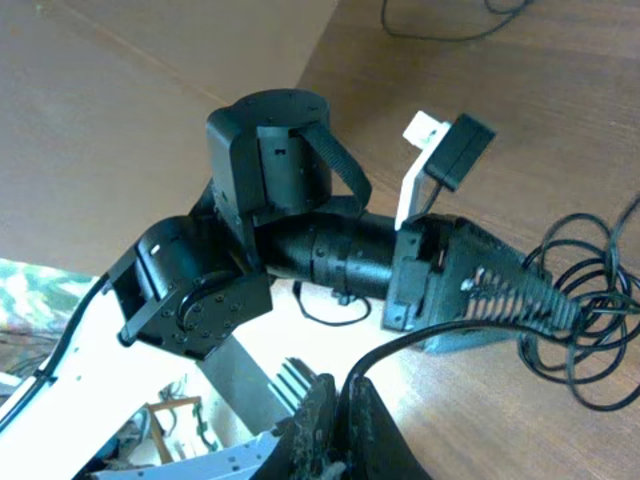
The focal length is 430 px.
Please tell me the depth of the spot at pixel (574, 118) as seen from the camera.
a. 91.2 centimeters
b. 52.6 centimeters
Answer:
b. 52.6 centimeters
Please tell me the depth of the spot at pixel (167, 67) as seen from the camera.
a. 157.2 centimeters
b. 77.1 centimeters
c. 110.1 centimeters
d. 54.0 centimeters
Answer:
b. 77.1 centimeters
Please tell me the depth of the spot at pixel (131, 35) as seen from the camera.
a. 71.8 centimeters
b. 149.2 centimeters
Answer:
a. 71.8 centimeters
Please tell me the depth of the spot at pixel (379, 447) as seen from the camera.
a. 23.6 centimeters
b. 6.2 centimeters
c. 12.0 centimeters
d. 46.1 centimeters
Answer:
b. 6.2 centimeters
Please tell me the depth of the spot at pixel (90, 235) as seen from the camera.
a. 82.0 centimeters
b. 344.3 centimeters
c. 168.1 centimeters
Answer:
a. 82.0 centimeters
